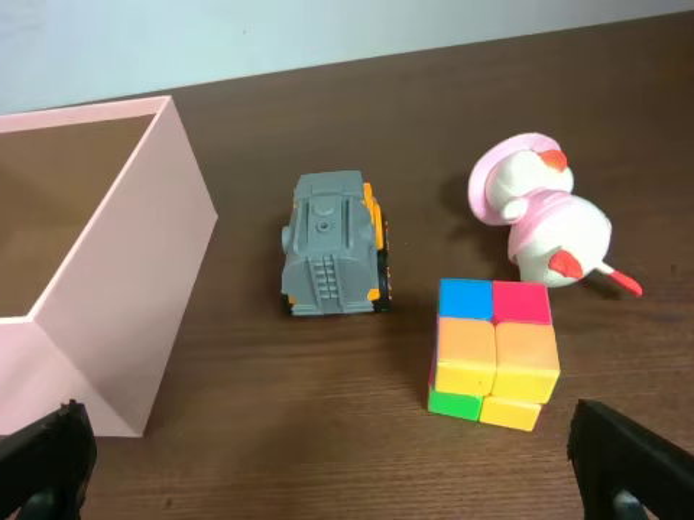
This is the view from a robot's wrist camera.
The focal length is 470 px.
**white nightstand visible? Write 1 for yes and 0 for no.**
0

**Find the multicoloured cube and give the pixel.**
(496, 354)

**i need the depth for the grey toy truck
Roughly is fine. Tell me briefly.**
The distance between the lens and the grey toy truck is 24 centimetres.

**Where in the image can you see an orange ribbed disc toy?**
I can't answer that: there isn't an orange ribbed disc toy in the photo.

